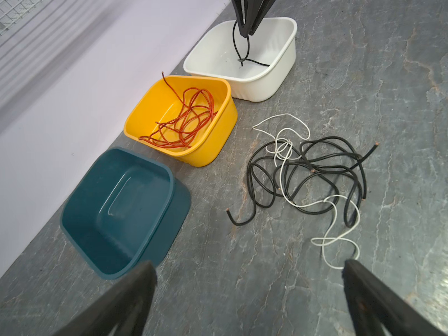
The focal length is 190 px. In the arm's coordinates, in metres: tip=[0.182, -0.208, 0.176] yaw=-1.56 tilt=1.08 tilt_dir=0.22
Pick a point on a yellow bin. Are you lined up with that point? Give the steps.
Yellow bin: pixel (219, 141)
Going straight down, the gripper lands at: (294, 287)
Error right in the image ≈ -0.097 m
Error up in the image ≈ 0.214 m
Image right, in the arm's axes = (cos(yaw), sin(yaw)) = (cos(-1.56), sin(-1.56)) = (0.011, -1.000)
Image up, in the arm's axes = (-sin(yaw), cos(yaw)) = (1.000, 0.011)
Move = error right × image right + error up × image up = -0.097 × (0.011, -1.000) + 0.214 × (1.000, 0.011) = (0.213, 0.099) m
New position = tip + move = (0.182, -0.208) + (0.213, 0.099) = (0.395, -0.109) m
Distance to move = √(0.213² + 0.099²) = 0.235 m
Lined up (within 0.02 m)? 0.235 ≥ 0.02, so no
